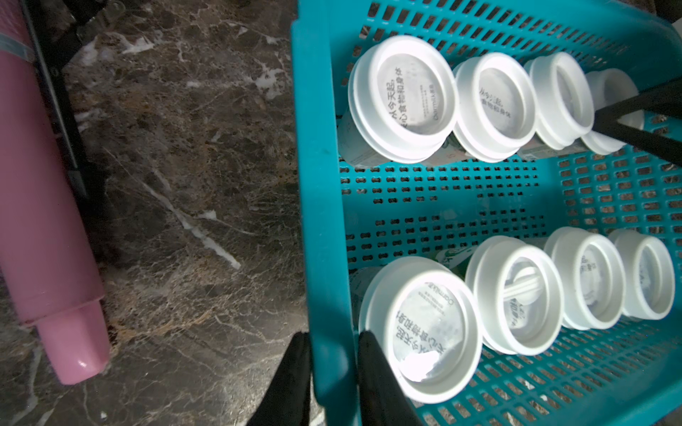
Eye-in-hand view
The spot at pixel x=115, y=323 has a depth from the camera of 151 millimeters.
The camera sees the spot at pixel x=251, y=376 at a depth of 171 millimeters.
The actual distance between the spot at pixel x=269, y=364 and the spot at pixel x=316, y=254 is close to 136 millimeters.
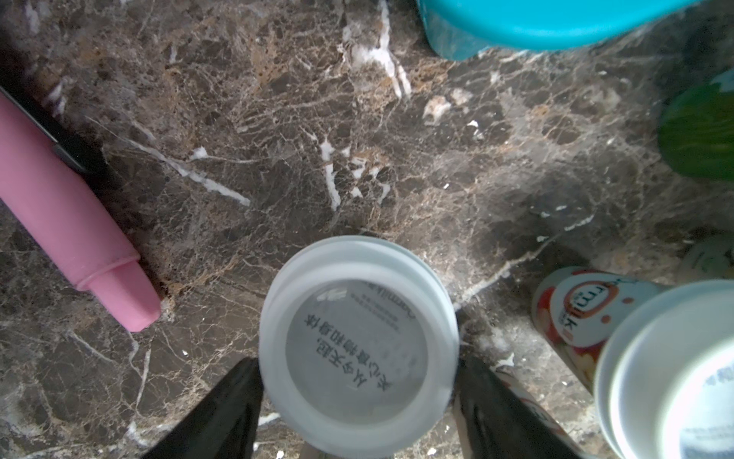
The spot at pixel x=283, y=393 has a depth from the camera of 87 millimeters.
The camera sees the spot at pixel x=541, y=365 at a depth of 159 millimeters.
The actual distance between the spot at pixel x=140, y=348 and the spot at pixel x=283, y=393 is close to 157 millimeters.
